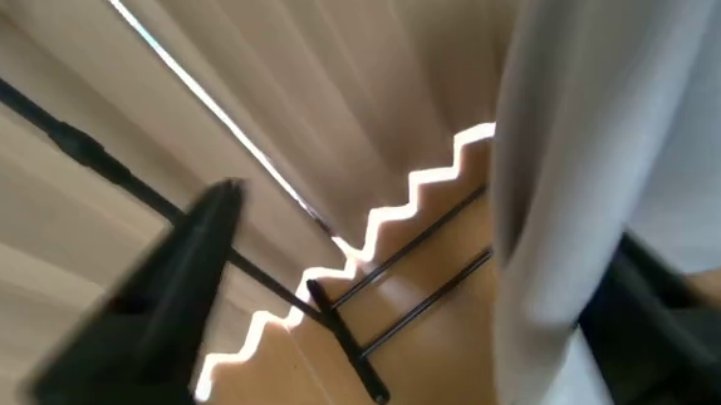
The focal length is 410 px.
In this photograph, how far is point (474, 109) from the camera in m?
1.203

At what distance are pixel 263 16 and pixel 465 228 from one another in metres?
0.794

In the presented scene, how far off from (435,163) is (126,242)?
0.844m

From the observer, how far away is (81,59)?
2.022ft

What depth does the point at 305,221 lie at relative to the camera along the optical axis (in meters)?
1.027

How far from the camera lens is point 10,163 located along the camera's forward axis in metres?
0.632

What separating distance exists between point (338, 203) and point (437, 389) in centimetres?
52.6

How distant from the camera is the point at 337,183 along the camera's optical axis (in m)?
1.028

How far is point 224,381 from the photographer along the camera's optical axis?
48.05 inches

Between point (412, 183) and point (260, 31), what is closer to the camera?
point (260, 31)

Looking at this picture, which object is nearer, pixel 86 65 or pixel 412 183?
pixel 86 65

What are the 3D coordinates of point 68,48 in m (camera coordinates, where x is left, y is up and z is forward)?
(0.429, 0.227, 0.598)

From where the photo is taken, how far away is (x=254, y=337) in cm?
125.1

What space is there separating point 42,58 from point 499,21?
961mm

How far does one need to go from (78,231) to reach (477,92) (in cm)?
100.7

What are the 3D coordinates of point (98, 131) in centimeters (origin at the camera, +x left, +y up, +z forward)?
(43.6, 11.9, 67.7)

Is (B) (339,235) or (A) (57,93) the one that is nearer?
(A) (57,93)

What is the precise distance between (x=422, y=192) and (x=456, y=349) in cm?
48.2

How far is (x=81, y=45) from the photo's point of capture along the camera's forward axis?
60.0 centimetres

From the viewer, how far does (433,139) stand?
118.6 centimetres

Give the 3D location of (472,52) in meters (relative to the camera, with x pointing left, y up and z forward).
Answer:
(-0.283, 0.384, 1.056)
